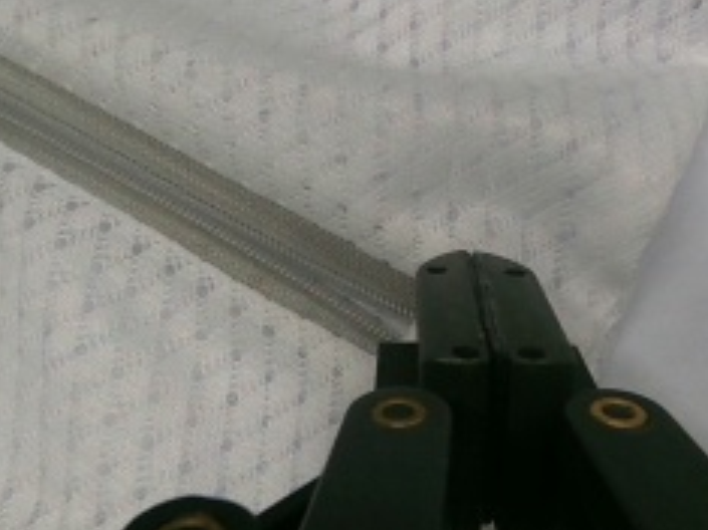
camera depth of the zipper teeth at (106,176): 4.5 in.
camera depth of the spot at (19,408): 4.5 in.
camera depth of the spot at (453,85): 5.1 in.
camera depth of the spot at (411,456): 2.4 in.
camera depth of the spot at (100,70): 4.8 in.
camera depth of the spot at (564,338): 2.9 in.
